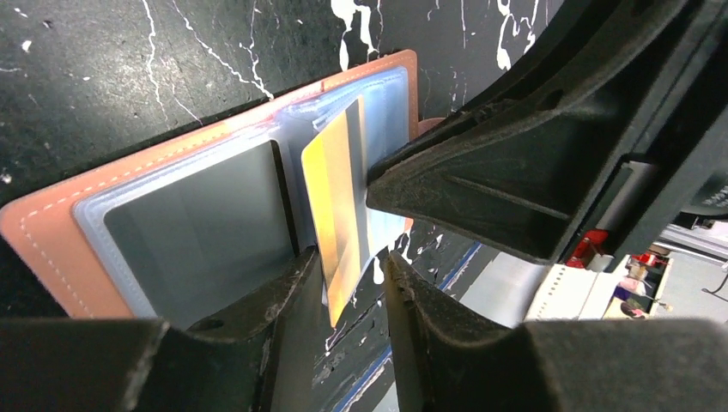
Query: Does the point at <275, 216> sit beyond the 8 centimetres mark from the camera? Yes or no?
Result: Yes.
Query: What distance separates the point at <171, 210> from the camera? No need to be exact. Spell it out.
Result: Eleven centimetres.
Query: Which is the far one, the point at <620, 83> or the point at <511, 293>?
Result: The point at <511, 293>.
Query: Looking at this photo, what's the depth of the point at <211, 251>? No need to be exact. Spell it out.
Result: Twelve centimetres.
Query: Please report the distance between the lens and the point at <601, 26>. No need to be exact. Spell it out.
Result: Twelve centimetres.
Query: How far would I have to move to get from the point at <601, 26> to the point at <511, 293> in a straight line? No need to be exact. Spell it out.
Result: Fifty-four centimetres.
Query: How far into the scene is the point at <206, 106>, counting from the camera? No need to be exact. Spell it out.
Result: Eleven centimetres.
